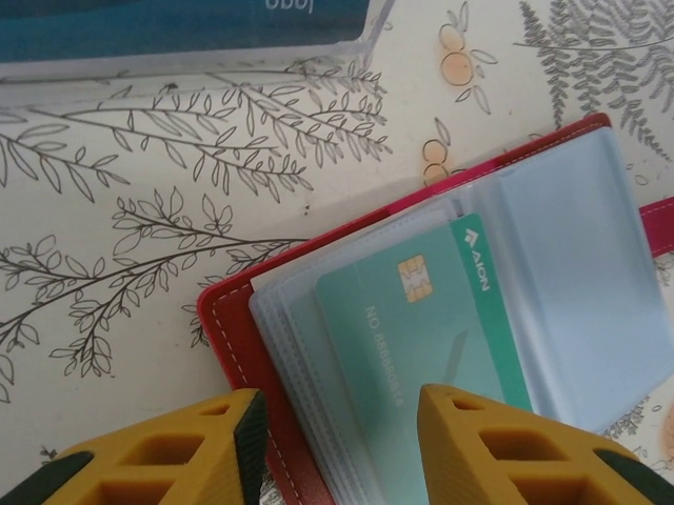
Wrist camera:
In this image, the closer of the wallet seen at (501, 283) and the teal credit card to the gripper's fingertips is the teal credit card.
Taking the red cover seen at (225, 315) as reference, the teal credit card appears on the right side in the photo.
